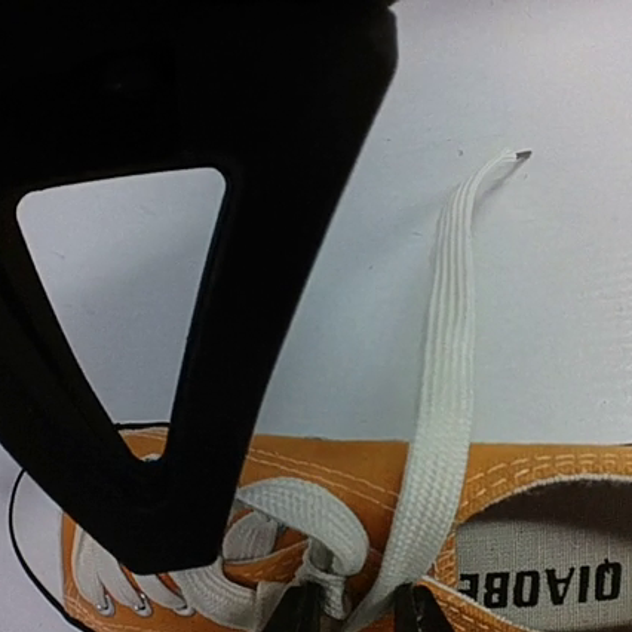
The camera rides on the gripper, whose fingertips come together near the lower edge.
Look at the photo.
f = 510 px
How far away along the pointing direction is the shoe at column 604, row 577 from the gripper fingertips (millimeters)? Tell me briefly. About 9 millimeters along the axis.
How far to the side of the end effector does the shoe at column 604, row 577 lie (millimeters)? Tell me briefly. Looks like 60 millimeters right.
